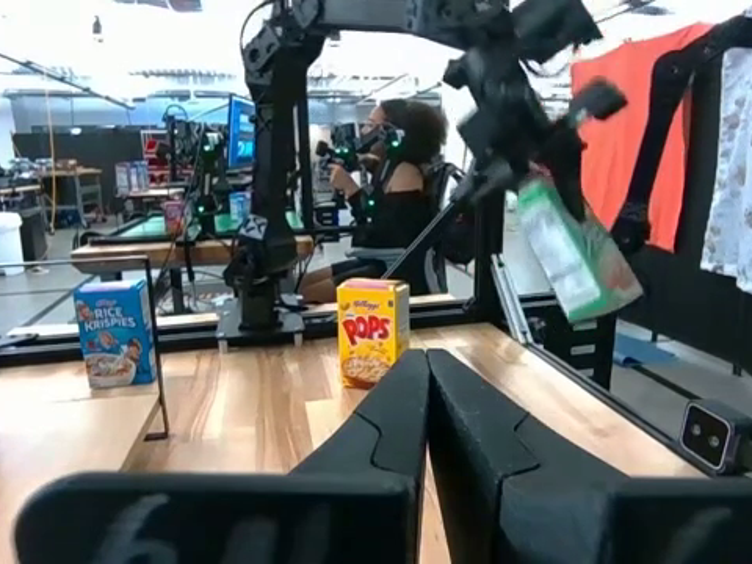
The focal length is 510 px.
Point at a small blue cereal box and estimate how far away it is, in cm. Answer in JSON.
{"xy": [110, 303], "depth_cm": 48.4}
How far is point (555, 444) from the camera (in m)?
0.065
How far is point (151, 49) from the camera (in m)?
4.302
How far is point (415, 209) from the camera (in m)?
1.845
